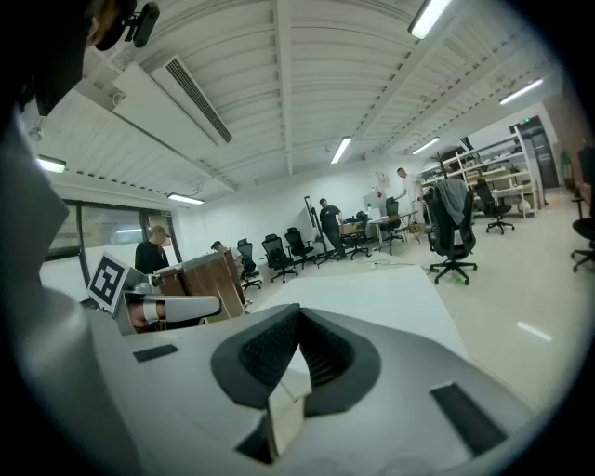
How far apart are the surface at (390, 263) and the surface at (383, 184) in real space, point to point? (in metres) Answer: 2.92 metres
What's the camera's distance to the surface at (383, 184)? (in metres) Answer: 3.92 metres
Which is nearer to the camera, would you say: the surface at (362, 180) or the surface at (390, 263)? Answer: the surface at (390, 263)
